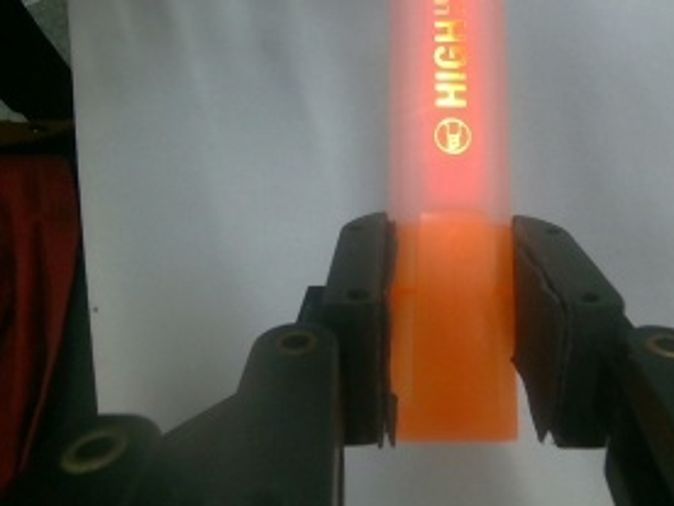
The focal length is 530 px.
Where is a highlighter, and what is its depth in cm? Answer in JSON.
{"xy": [450, 297], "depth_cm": 8.2}
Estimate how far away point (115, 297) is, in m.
0.18
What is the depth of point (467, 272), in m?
0.08
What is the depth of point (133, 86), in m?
0.21
